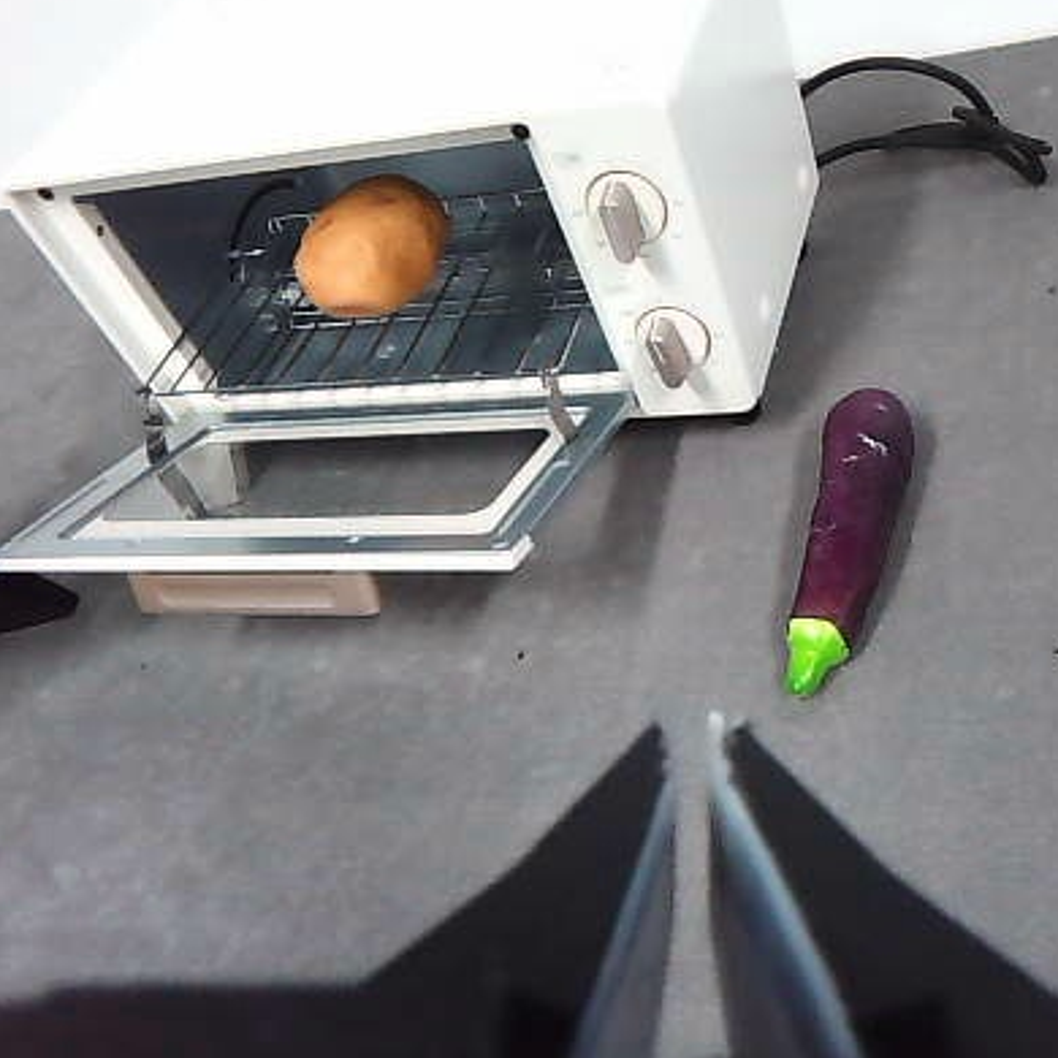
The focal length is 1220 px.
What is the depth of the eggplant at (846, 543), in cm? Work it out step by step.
Actual size ≈ 3.6 cm
Edges: (809, 537), (886, 550)
Size in the image = √((886 - 809)² + (550 - 537)²) = 78 px
Depth = focal length × actual size / size in the image = 1220 × 3.6 / 78 = 56.3 cm
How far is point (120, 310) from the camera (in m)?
0.66
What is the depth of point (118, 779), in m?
0.59
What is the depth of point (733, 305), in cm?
58.0
